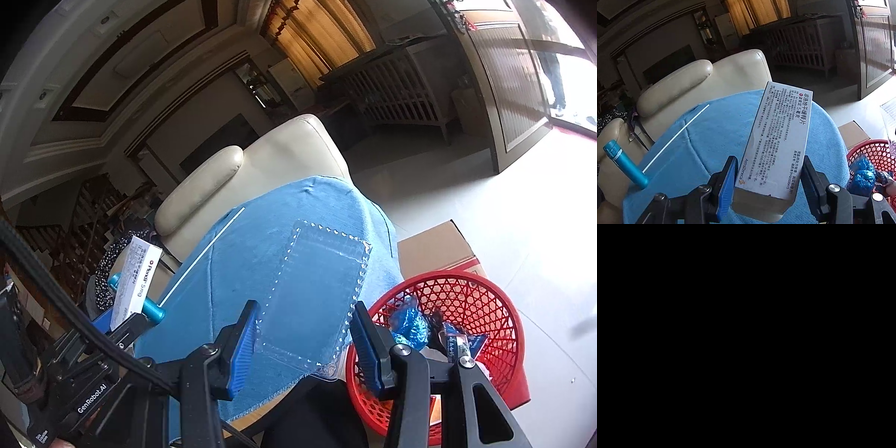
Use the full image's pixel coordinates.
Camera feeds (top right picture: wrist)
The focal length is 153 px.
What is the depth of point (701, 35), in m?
3.869
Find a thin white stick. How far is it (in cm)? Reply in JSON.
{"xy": [674, 137], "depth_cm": 64.2}
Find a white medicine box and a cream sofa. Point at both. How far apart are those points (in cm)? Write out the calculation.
White medicine box: at (779, 139), depth ≈ 11.5 cm
Cream sofa: at (697, 84), depth ≈ 79.6 cm
Difference across the image ≈ 46.1 cm
Depth difference = 79.6 - 11.5 = 68.1 cm
Straight-line distance = √(difference across the image² + depth difference²) = √(46.1² + 68.1²) = 82.2 cm
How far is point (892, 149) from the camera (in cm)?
14.0
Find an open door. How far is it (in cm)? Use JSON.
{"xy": [875, 45], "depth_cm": 116.9}
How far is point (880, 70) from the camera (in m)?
1.367
